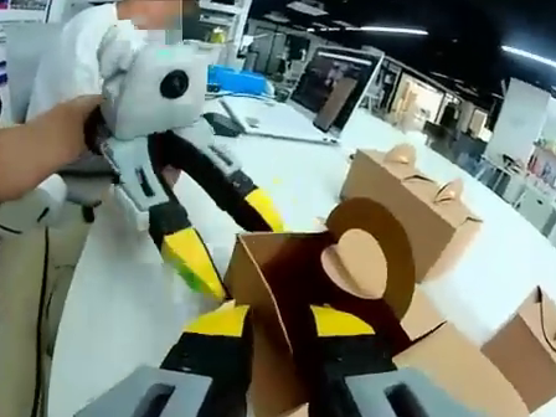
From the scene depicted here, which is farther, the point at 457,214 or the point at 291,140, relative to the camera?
the point at 291,140

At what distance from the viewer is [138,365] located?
0.427 ft

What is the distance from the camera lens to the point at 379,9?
3398 mm

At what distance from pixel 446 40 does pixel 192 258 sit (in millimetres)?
5358

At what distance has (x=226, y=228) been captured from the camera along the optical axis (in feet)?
0.900

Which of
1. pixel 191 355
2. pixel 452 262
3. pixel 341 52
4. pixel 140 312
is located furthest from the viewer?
pixel 341 52

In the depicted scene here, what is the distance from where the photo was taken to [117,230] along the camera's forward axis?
0.732 feet

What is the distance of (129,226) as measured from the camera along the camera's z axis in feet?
0.764

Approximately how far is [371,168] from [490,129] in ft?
17.292

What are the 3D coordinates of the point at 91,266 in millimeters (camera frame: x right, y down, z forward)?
(-158, 53, 178)

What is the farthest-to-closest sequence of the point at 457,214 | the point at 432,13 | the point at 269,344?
1. the point at 432,13
2. the point at 457,214
3. the point at 269,344

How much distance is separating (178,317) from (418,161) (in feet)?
2.770

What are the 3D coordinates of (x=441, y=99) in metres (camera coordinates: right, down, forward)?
(3.156, -2.019, 4.000)

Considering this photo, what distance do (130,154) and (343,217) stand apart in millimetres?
146

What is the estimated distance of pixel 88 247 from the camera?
192 mm

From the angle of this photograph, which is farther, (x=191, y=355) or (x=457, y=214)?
(x=457, y=214)

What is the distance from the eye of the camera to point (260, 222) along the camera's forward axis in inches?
7.50

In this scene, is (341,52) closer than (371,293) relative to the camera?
No

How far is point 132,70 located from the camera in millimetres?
130

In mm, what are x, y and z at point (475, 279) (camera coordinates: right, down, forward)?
(287, 112, 292)

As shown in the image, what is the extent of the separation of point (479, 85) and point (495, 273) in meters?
5.331

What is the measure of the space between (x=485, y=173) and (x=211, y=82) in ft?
14.548

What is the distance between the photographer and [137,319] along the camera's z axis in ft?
0.520
